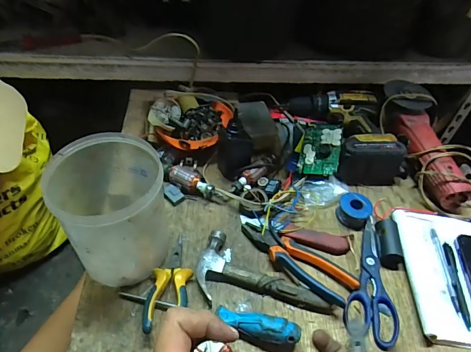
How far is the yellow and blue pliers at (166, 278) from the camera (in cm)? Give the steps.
Opposite edges: (180, 237), (146, 333)
Actual span across the line of sight ~ 14.7 cm
Span in pixels = sqrt((180 - 146)**2 + (333 - 237)**2) = 102 px
Focal length ~ 370 px
Distance from the camera = focal length * actual span / span in pixels = 370 * 14.7 / 102 = 53.3 cm
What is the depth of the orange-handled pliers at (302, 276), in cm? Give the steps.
Opposite edges: (245, 223), (337, 306)
Actual span across the line of sight ~ 18.7 cm
Span in pixels = sqrt((337 - 245)**2 + (306 - 223)**2) = 124 px
Distance from the camera = focal length * actual span / span in pixels = 370 * 18.7 / 124 = 55.8 cm
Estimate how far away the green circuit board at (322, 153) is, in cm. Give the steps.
Opposite edges: (322, 124), (322, 175)
Actual span across the line of sight ~ 9.3 cm
Span in pixels = 175 - 124 = 51 px
Distance from the camera = focal length * actual span / span in pixels = 370 * 9.3 / 51 = 67.5 cm
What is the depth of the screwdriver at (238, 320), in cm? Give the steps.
Opposite edges: (119, 296), (301, 331)
Actual span across the line of sight ~ 25.0 cm
Span in pixels = sqrt((301 - 119)**2 + (331 - 296)**2) = 185 px
Distance from the camera = focal length * actual span / span in pixels = 370 * 25.0 / 185 = 50.0 cm
